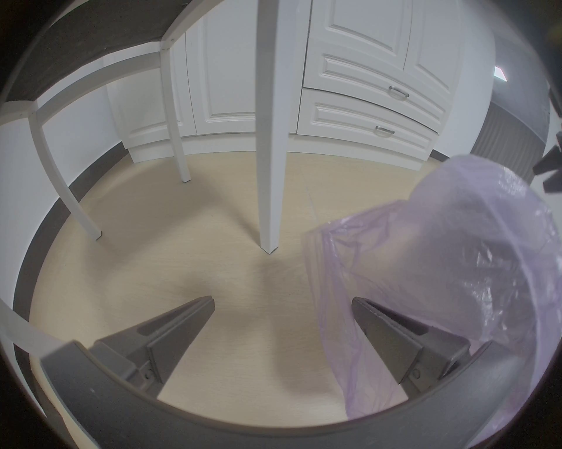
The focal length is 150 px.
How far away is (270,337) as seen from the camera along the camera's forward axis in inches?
7.50

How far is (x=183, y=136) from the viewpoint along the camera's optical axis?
50.4 centimetres

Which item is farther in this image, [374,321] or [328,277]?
[328,277]

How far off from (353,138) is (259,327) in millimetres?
737

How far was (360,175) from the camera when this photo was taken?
0.540 m

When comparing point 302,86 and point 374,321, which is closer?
point 374,321

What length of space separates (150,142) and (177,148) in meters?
0.336

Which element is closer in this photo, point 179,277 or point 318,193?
point 179,277

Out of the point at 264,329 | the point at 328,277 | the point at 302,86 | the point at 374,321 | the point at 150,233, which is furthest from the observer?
the point at 302,86

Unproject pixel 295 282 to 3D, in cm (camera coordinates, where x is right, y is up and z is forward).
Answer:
(2.6, -9.9, 25.3)

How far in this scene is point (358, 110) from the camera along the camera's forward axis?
46.9cm

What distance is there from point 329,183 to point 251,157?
0.320 m

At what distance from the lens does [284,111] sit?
0.119m

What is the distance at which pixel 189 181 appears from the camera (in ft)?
1.430

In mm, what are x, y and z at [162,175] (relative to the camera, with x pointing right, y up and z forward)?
(-439, 185, 459)

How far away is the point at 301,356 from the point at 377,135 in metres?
0.811

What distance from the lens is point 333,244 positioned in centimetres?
31.1

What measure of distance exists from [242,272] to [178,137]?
0.392 m

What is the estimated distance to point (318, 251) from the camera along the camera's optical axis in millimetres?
299

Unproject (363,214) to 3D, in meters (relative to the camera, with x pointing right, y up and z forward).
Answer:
(0.227, 0.029, 0.384)

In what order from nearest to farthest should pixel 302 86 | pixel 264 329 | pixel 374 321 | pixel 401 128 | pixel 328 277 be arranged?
pixel 374 321 < pixel 264 329 < pixel 328 277 < pixel 302 86 < pixel 401 128

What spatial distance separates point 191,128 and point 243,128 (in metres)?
0.212

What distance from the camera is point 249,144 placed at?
1.907ft
